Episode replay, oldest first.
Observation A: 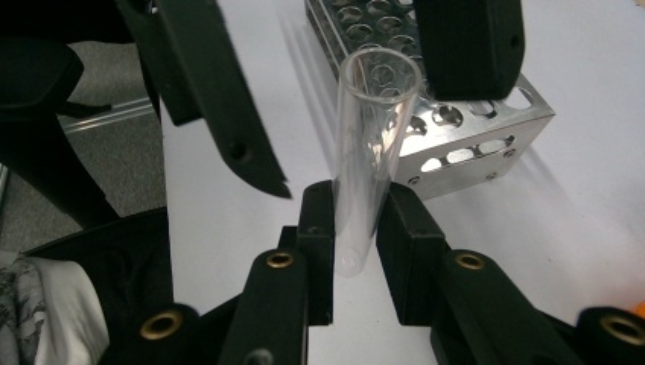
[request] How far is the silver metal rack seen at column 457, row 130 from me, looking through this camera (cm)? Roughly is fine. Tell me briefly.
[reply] Close to 19 cm.
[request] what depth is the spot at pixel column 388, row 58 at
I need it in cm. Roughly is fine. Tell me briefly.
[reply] It's 6 cm away.
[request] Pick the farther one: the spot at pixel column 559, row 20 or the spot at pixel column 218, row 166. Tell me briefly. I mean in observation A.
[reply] The spot at pixel column 559, row 20 is further.
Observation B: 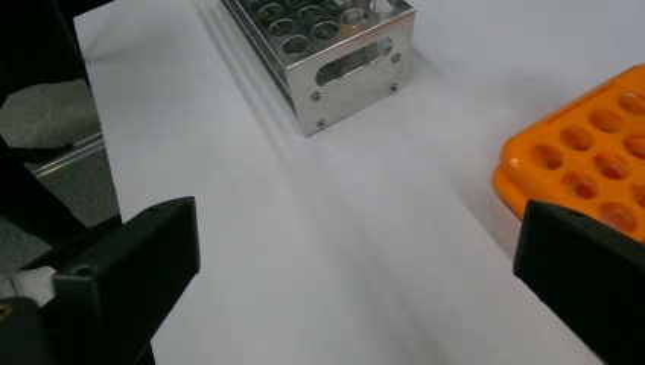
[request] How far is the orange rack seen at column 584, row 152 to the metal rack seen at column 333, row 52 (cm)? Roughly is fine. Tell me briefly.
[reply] About 16 cm.
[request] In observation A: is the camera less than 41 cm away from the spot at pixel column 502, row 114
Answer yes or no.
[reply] Yes.
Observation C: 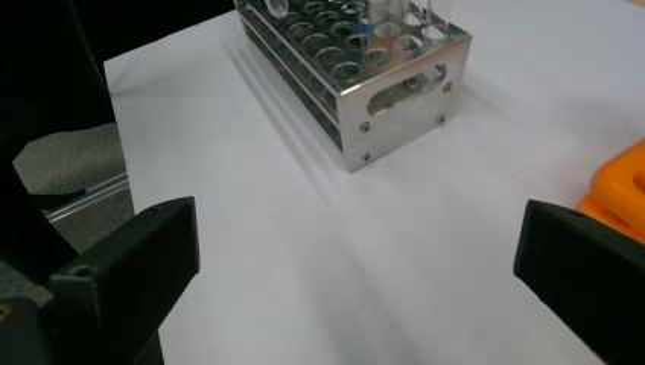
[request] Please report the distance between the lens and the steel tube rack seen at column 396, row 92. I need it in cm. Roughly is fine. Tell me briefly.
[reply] That's 23 cm.
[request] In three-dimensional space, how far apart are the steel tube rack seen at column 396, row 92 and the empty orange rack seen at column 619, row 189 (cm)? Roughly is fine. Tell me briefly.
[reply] It's about 13 cm.
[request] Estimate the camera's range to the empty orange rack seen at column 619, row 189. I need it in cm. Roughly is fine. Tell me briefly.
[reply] The empty orange rack seen at column 619, row 189 sits about 16 cm away.
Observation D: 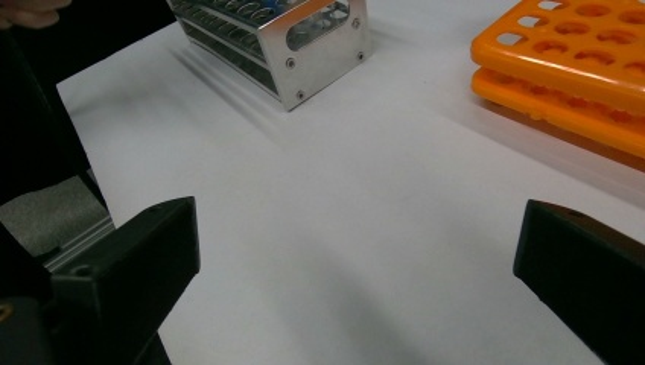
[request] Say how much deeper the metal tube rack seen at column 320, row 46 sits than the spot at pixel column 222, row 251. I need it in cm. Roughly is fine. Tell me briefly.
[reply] 6 cm more distance.
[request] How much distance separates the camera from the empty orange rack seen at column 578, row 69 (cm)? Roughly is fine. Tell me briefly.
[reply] Close to 17 cm.
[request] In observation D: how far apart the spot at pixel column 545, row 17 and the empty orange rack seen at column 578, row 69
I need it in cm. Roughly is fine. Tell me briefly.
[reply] Approximately 6 cm.
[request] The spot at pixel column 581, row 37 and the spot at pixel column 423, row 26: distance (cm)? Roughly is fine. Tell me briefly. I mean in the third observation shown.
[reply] That's roughly 19 cm.
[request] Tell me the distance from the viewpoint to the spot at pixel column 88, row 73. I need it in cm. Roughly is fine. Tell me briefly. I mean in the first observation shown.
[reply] The depth is 132 cm.
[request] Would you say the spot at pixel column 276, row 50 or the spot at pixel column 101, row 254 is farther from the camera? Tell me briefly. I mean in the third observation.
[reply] The spot at pixel column 276, row 50, it's more distant.
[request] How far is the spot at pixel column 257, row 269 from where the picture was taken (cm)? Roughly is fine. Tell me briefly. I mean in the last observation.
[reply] Maybe 20 cm.
